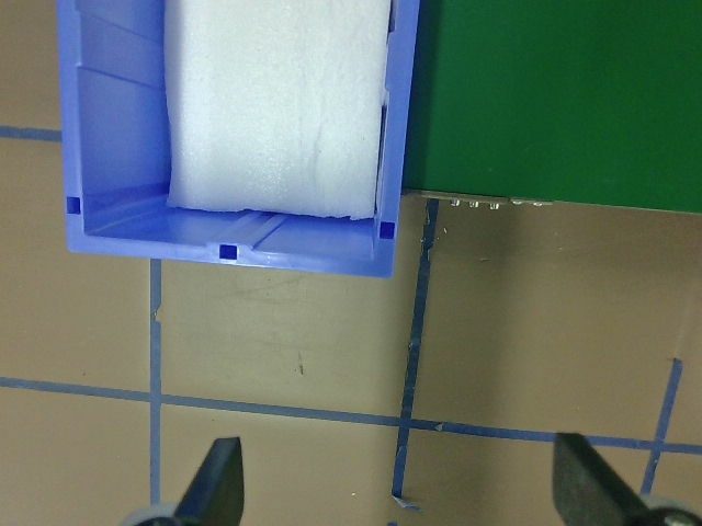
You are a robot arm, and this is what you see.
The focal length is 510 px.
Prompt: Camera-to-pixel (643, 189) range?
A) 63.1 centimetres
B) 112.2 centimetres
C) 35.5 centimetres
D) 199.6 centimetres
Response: C

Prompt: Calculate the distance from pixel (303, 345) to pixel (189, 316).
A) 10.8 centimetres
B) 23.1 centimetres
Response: A

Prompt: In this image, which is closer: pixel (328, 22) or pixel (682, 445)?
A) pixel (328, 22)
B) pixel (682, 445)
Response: A

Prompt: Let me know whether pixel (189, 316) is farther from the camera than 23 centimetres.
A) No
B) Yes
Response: B

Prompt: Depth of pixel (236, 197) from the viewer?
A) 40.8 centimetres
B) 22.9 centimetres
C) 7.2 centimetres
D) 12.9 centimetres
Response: A

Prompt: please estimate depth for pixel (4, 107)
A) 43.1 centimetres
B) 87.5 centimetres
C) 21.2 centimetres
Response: A

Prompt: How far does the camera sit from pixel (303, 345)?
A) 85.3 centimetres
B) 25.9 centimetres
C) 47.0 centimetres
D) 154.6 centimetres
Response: C

